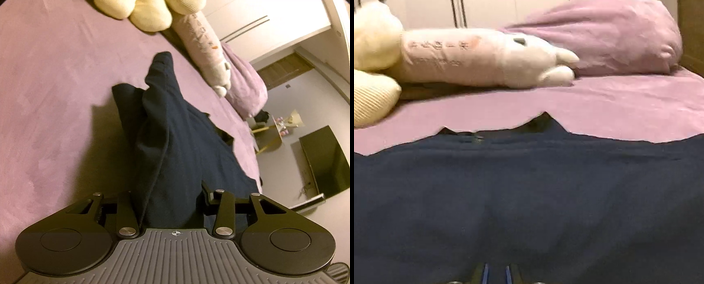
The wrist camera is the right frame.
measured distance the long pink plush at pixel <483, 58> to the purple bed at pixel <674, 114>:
434 millimetres
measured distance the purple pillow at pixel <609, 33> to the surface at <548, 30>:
167 millimetres
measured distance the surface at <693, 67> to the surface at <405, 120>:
3403 millimetres
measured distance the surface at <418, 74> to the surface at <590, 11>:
498 millimetres
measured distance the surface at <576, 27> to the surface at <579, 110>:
369 millimetres
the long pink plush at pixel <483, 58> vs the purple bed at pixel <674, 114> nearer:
the purple bed
